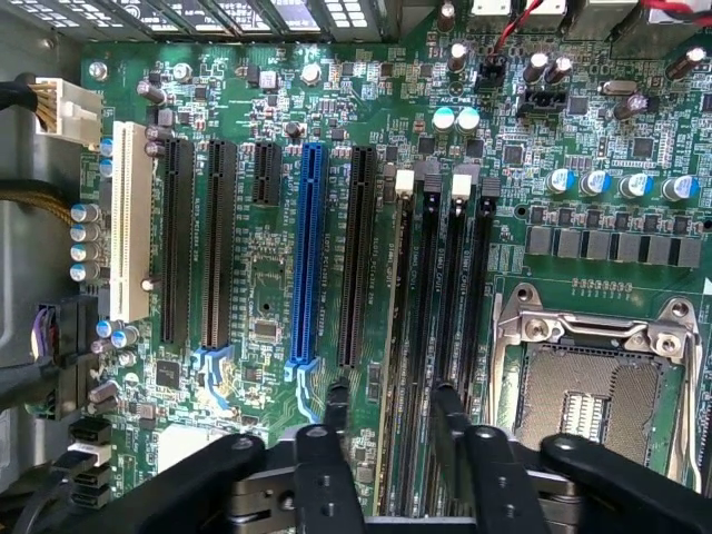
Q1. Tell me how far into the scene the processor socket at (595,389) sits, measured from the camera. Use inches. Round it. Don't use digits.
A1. Seven inches.

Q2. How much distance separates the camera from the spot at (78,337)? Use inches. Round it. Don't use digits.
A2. Eight inches.

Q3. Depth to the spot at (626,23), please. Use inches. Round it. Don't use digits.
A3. Six inches.

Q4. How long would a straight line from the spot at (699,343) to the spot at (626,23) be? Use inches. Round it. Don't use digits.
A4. Five inches.

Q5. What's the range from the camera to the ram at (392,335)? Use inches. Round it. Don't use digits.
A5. Seven inches.

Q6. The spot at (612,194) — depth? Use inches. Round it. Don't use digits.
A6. Six inches.

